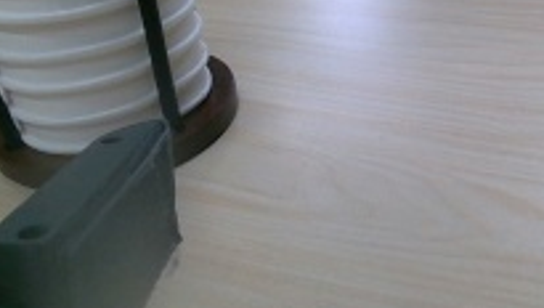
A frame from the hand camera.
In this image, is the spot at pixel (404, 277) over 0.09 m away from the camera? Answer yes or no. Yes.
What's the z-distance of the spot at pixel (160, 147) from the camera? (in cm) ~9.7 cm.
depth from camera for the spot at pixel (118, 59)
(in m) ~0.218 m.
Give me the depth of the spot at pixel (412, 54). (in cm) ~29.5 cm.
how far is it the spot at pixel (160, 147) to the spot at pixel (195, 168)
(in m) ~0.140 m.
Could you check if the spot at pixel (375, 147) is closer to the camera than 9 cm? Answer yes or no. No.
